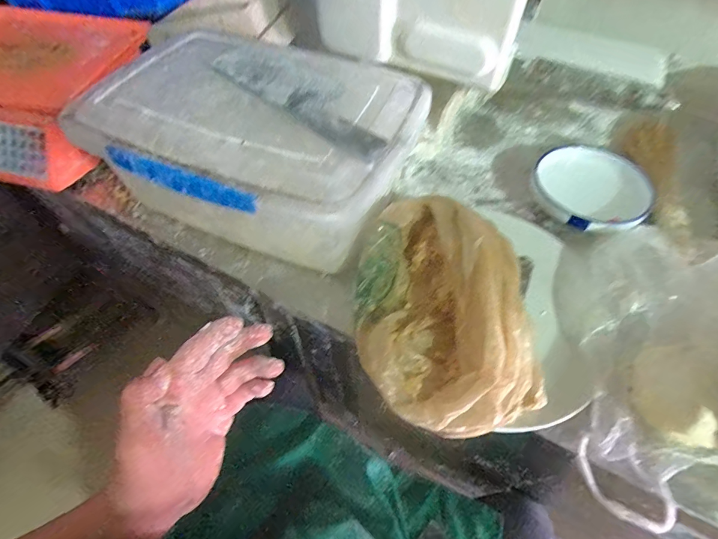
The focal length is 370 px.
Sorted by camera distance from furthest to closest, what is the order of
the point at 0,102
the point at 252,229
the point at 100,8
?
the point at 100,8
the point at 0,102
the point at 252,229

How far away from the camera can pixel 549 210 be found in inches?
21.72

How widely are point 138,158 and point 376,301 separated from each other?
30.9 centimetres

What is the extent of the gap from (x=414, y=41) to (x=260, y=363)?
1.725 feet

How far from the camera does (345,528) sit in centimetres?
44.7

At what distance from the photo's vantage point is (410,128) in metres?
0.442

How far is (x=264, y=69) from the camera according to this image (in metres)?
0.481

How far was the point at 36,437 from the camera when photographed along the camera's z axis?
1107 mm

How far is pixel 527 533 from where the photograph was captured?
0.559m

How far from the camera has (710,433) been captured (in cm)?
37.4

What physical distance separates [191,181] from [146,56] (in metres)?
0.253

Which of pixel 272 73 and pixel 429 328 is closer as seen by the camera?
pixel 429 328

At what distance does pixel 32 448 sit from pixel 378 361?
1.315m

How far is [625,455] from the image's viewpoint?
36.8cm

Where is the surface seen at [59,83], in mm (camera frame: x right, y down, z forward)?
(-507, -315, 631)

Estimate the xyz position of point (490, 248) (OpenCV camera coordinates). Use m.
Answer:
(0.143, -0.023, 0.404)

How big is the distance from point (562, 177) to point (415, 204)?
0.874 feet

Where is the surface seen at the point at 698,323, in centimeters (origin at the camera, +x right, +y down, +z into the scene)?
(37.1, 5.8, 40.8)

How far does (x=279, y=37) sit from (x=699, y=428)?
2.808 feet

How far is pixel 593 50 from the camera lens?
638 mm

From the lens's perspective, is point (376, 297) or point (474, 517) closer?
point (376, 297)

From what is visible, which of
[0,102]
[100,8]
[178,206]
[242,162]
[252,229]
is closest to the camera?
[242,162]

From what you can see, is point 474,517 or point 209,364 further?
point 474,517
